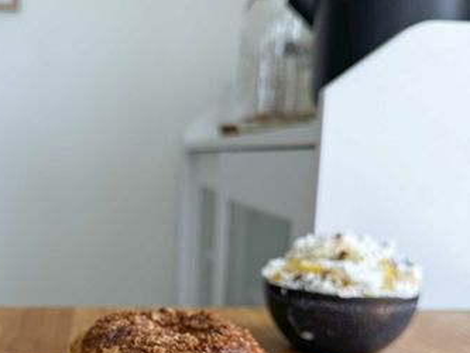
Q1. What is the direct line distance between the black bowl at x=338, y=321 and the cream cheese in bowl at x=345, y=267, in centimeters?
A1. Straight line: 3.2 centimeters.

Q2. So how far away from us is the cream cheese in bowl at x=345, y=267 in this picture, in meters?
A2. 0.596 meters.

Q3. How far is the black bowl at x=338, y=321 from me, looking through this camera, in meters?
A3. Around 0.591 meters.

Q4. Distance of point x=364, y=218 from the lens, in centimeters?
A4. 74.5 centimeters, roughly.

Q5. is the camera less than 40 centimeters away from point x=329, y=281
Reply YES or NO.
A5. NO

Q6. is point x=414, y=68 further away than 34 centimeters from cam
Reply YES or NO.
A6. YES

